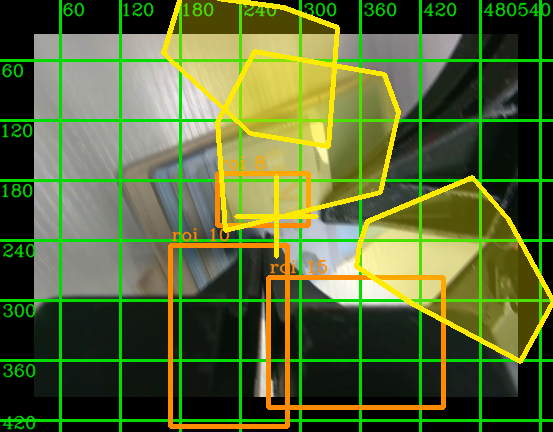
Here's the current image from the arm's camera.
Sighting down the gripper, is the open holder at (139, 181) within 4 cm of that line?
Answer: no
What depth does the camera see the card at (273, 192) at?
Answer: 15.5 cm
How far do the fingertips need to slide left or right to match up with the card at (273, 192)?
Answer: right 0.5 cm
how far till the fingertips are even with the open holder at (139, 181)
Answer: 0.5 cm
